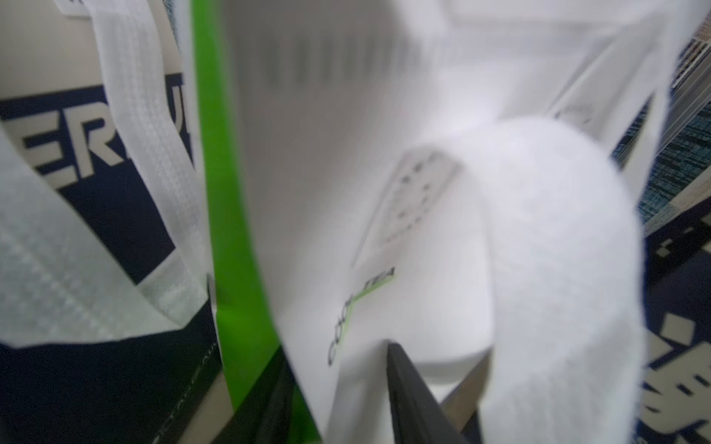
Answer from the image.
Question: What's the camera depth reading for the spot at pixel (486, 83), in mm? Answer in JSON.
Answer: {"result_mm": 60}

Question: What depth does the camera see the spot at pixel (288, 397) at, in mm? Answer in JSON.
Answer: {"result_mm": 85}

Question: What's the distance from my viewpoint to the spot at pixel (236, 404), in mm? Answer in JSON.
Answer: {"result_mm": 107}

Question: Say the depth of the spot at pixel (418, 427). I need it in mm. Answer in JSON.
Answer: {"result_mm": 65}

